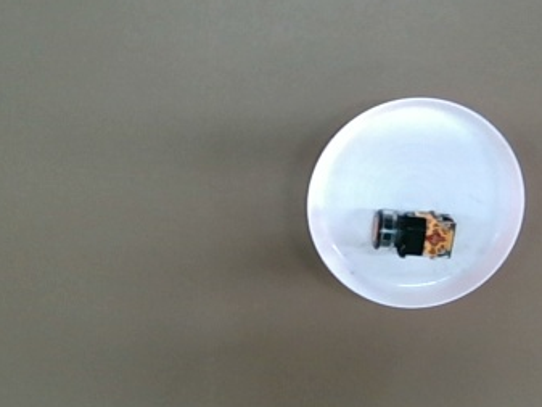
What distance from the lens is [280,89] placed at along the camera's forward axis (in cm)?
52.3

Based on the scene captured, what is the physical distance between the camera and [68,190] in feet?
1.841

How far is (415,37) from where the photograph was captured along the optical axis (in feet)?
1.645

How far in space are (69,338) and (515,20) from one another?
482mm

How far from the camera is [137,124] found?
1.775 feet

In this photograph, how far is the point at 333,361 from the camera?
0.580 m

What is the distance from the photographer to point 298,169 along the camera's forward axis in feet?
1.765

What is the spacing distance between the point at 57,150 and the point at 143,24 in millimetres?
130

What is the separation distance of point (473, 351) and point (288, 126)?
27.2cm

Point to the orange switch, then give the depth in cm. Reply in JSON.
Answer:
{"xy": [417, 234], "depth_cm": 50.7}

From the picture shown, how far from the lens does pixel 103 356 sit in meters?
0.599

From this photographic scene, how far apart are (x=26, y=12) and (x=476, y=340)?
0.478 m

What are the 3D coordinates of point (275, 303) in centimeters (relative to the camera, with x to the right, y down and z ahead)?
(0.5, 9.1, 57.1)

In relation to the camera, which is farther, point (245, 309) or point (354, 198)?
point (245, 309)

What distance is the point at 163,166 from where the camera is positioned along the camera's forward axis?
0.548 meters

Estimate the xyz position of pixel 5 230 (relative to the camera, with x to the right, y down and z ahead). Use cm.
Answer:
(-22.8, 2.4, 57.5)

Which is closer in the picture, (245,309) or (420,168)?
(420,168)
